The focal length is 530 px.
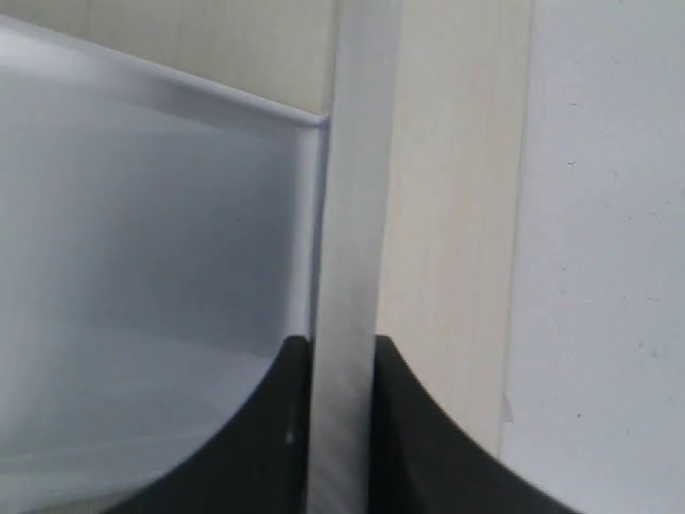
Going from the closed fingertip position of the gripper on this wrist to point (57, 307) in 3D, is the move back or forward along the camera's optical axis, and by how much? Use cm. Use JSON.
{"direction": "forward", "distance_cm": 11.1}

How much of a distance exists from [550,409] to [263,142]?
13.14 inches

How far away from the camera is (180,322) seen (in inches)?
10.61

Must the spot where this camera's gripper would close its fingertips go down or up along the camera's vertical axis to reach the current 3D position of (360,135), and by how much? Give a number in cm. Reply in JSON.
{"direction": "up", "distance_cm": 4.8}

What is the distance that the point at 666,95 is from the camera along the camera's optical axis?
415 millimetres

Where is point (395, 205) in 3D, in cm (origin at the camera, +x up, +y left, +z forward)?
(2.2, -4.0, 38.4)

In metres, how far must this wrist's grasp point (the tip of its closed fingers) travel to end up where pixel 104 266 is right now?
0.166

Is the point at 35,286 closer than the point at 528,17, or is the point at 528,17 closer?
the point at 35,286

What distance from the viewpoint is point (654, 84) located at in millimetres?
423

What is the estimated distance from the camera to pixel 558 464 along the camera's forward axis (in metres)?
0.440

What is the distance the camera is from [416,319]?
0.401 m

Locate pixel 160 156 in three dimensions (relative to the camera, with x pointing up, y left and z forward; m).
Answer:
(0.039, 0.090, 0.262)

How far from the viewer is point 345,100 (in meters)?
0.087

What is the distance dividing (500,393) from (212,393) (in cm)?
29.8

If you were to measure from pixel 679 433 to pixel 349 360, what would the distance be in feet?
1.284

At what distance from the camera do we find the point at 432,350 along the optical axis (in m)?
0.415

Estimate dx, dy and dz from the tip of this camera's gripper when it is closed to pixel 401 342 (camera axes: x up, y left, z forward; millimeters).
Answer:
(-47, -45, 270)

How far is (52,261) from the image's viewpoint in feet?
0.754

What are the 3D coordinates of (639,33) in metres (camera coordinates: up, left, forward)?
(0.165, -0.245, 0.437)

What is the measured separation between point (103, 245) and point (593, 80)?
417mm

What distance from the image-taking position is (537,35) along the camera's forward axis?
51.0 centimetres

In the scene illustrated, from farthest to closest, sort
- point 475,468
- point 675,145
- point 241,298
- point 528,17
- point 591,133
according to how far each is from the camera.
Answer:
point 528,17, point 591,133, point 675,145, point 241,298, point 475,468

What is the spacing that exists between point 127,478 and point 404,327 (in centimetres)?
20.8

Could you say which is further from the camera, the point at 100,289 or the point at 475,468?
the point at 100,289

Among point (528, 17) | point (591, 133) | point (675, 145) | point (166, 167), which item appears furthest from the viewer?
point (528, 17)

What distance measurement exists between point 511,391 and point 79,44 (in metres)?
0.427

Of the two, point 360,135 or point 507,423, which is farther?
point 507,423
